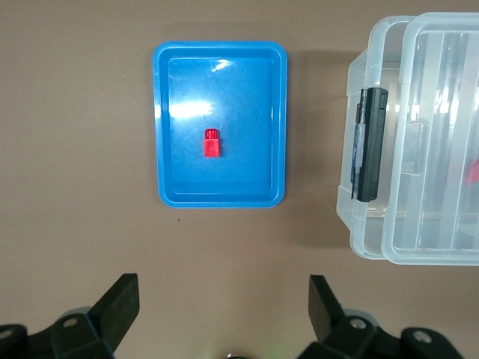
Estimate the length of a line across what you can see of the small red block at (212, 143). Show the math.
Real size ~ 5.9 cm
Opposite edges: (212, 129), (212, 157)
Size in the image = 157 - 129 = 28 px
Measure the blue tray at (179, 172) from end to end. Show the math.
Real size ~ 33.0 cm
Opposite edges: (220, 42), (220, 207)
Size in the image = 207 - 42 = 165 px
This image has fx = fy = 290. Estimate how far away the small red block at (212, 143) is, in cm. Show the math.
Distance from the camera = focal length * real size / size in the image = 290 * 5.9 / 28 = 61.1 cm
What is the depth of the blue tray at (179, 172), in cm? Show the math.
Distance from the camera = focal length * real size / size in the image = 290 * 33.0 / 165 = 58.0 cm
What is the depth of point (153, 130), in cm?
61.4
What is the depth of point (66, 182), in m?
0.632
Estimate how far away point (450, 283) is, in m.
0.687
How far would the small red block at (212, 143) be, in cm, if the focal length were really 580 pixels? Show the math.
Distance from the camera = focal length * real size / size in the image = 580 * 5.9 / 28 = 122.2 cm
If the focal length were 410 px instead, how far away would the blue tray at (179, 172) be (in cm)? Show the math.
Distance from the camera = focal length * real size / size in the image = 410 * 33.0 / 165 = 82.0 cm
